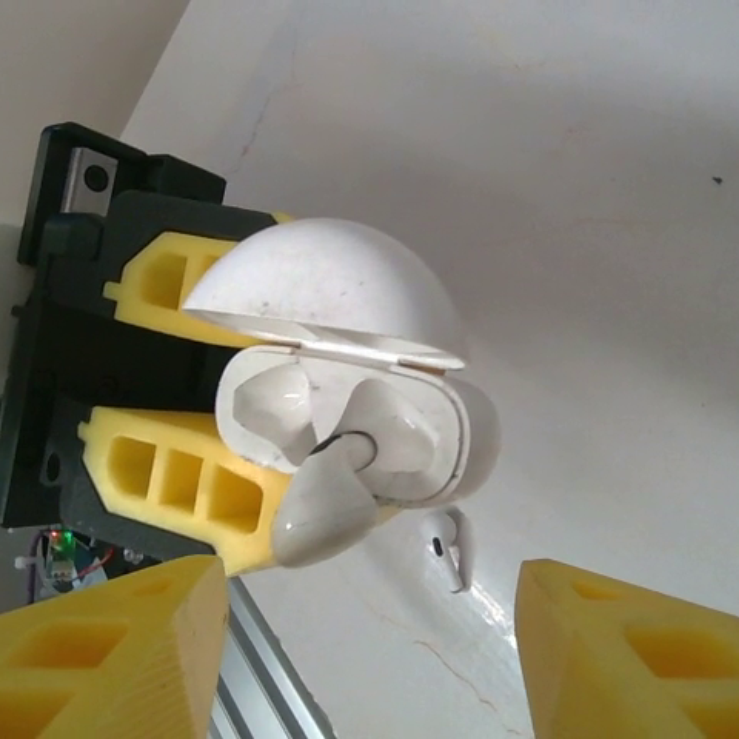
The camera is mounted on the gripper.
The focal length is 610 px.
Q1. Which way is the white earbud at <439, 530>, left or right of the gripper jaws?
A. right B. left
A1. A

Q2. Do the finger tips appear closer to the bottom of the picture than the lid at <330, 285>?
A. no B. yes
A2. B

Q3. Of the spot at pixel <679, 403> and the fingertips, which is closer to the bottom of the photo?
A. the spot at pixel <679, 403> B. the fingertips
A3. B

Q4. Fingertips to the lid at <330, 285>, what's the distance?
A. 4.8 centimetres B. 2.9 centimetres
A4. A

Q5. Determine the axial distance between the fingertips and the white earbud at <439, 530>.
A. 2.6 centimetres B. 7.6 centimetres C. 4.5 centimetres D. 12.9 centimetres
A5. D

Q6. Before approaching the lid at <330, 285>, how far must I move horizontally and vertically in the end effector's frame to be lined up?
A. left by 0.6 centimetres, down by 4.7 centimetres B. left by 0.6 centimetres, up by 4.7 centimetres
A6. B

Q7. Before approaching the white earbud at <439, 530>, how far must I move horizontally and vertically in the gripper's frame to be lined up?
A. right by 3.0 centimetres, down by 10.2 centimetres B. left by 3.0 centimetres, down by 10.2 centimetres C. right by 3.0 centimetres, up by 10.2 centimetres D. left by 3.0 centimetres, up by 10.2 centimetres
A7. A

